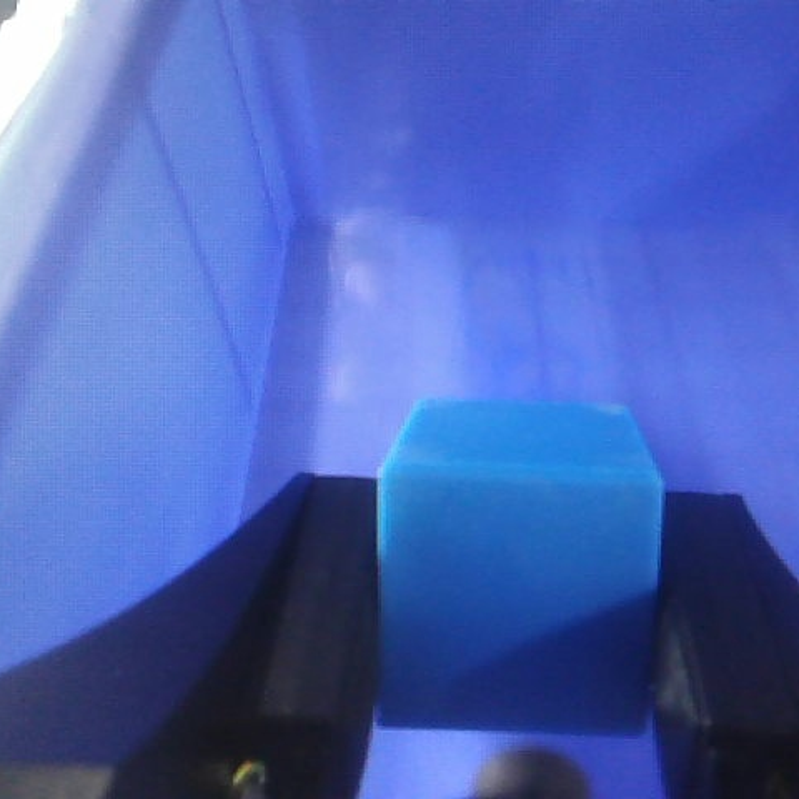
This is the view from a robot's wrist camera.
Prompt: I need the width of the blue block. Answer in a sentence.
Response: Width-wise, the blue block comes in at 3.3 centimetres.

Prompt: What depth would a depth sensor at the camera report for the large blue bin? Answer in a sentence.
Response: Relative to the camera, the large blue bin sits at a depth of 40.8 centimetres.

